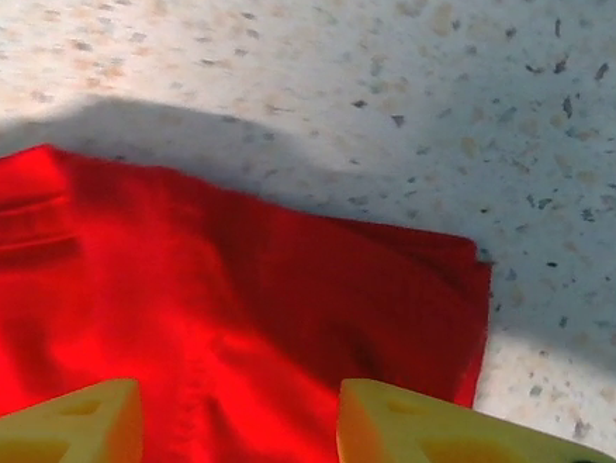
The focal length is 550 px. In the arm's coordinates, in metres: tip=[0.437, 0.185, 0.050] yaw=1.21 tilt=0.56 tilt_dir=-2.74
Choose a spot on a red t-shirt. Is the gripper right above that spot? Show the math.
Red t-shirt: at (80, 272)
Where the gripper would land: (274, 370)
Gap right in the picture ≈ -0.049 m
Gap up in the picture ≈ 0.016 m
Picture right, in the arm's axes = (cos(yaw), sin(yaw)) = (cos(1.21), sin(1.21)) = (0.353, 0.936)
Picture up, in the arm's axes = (-sin(yaw), cos(yaw)) = (-0.936, 0.353)
Move = gap right × picture right + gap up × picture up = -0.049 × (0.353, 0.936) + 0.016 × (-0.936, 0.353) = (-0.032, -0.040) m
New position = tip + move = (0.437, 0.185) + (-0.032, -0.040) = (0.405, 0.145) m
Length of the move = √((-0.032)² + (-0.040)²) = 0.051 m
Lined up (within 0.02 m)? 0.051 ≥ 0.02, so no
